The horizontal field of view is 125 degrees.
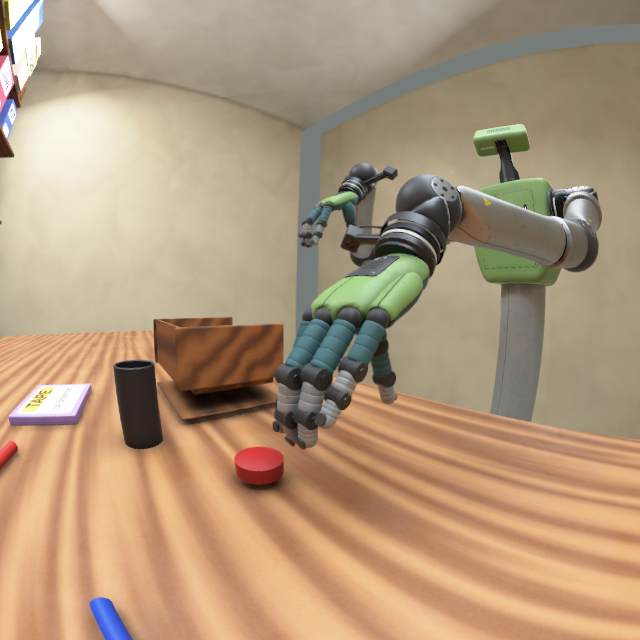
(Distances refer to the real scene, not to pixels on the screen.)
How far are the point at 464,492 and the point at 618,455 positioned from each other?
0.216 m

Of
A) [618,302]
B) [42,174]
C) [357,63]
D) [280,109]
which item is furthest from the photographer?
[280,109]

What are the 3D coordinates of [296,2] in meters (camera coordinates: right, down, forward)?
(-0.155, -2.088, 1.102)

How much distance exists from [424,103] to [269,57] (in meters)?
1.396

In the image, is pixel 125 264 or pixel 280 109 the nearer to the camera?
pixel 125 264

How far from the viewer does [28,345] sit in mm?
700

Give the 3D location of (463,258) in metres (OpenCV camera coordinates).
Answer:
(1.048, -0.449, 1.934)

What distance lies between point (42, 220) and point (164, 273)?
1.133 meters

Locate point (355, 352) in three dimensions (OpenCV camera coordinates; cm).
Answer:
(2.2, 2.0, 18.0)

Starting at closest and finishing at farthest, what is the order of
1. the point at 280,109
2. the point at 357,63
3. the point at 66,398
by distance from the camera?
the point at 66,398 < the point at 357,63 < the point at 280,109

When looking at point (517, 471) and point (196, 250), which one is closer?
point (517, 471)

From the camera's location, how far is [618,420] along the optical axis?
3.462 feet

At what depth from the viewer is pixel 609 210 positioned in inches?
42.41

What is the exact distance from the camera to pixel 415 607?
0.318ft

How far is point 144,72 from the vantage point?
155.9 cm

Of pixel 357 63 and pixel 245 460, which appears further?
pixel 357 63

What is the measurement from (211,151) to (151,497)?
9.090 feet

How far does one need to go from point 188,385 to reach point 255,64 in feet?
8.723

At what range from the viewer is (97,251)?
171.1 centimetres

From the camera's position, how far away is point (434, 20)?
45.13 inches

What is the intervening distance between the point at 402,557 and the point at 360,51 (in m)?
2.709

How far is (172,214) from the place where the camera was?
2082 millimetres

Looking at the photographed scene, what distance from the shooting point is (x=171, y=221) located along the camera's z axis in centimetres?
208.5
